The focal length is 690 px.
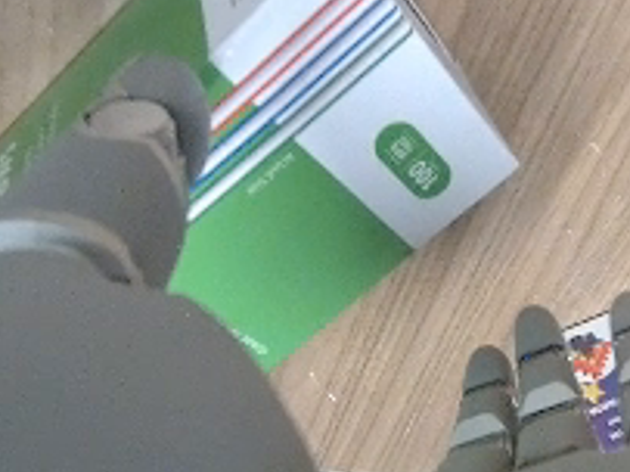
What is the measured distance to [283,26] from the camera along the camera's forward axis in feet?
0.48

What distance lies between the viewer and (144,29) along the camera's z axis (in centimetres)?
18.5

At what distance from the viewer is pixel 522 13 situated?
219 mm

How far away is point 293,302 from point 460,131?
6.4 cm

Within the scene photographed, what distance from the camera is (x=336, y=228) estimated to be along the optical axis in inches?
7.13

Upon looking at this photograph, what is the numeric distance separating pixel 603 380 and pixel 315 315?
0.17m

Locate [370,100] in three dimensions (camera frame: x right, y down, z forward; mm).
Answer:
(14, -28, 160)

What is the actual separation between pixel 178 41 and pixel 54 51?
57 millimetres

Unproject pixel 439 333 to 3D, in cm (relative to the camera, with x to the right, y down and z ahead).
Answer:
(5.7, 4.1, 30.5)

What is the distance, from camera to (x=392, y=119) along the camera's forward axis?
163 millimetres

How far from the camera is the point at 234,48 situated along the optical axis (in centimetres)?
14.9

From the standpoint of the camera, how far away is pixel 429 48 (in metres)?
0.16

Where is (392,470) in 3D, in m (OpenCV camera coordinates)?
(0.043, 0.116, 0.365)

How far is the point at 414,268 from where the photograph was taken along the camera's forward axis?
27.9 cm

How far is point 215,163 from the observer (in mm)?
165
